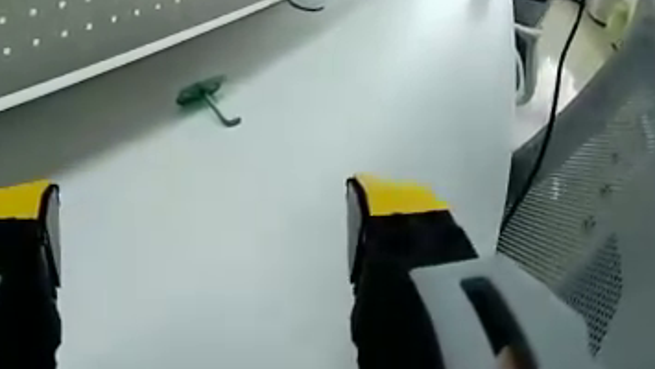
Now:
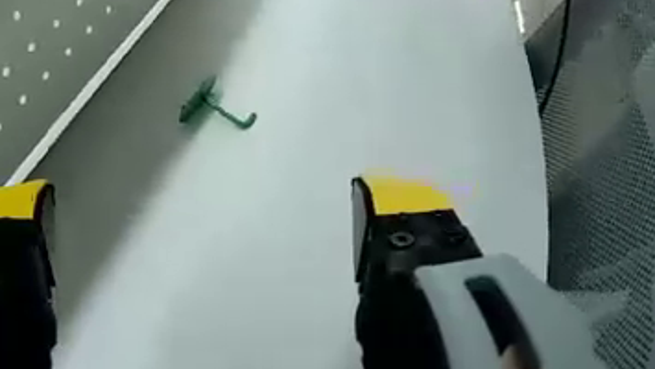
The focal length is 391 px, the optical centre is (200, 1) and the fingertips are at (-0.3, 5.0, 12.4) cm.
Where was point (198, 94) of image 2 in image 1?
[198, 86]
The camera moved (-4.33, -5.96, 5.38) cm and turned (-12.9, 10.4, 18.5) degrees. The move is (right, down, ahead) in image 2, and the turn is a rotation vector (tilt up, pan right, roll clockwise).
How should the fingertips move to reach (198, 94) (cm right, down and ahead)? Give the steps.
Match in image 1: (198, 86)
Lens distortion: small
Corrected for the turn = (198, 86) rotated by (12.9, -10.4, -18.5) degrees = (141, 6)
Parallax in y = 6 - 94 = -88 px
Pixels from centre = 6 - 1 = 5 px
Depth = (focal length * move down - pixels from centre * move ahead) / parallax = (391 * (-5.96) - 5 * 5.38) / (-88) = (-2330.36 - 26.9) / (-88) = -2357.26 / (-88) = 26.8 cm
Right of the camera = (x - centre x) * depth / focal length = (198 - 200) * 26.8 / 391 = -0.1 cm
Down from the camera = (y - centre y) * depth / focal length = (94 - 1) * 26.8 / 391 = 6.4 cm
From the fingertips = (right, down, depth) - fingertips = (-0.1, 6.4, 26.8) - (-0.3, 5.0, 12.4) = (0.2, 1.4, 14.4) cm
Between the fingers? no
